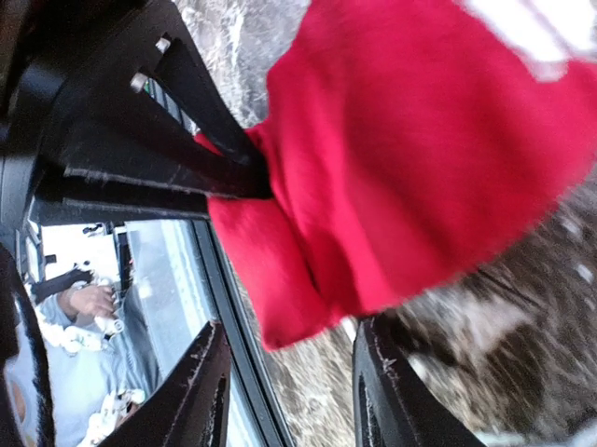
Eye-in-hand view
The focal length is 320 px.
the red sock at (392, 158) depth along approach from the jaw tips - 20 millimeters
the red sock at (392, 158) offset from gripper (L/R) - right by 23 millimeters
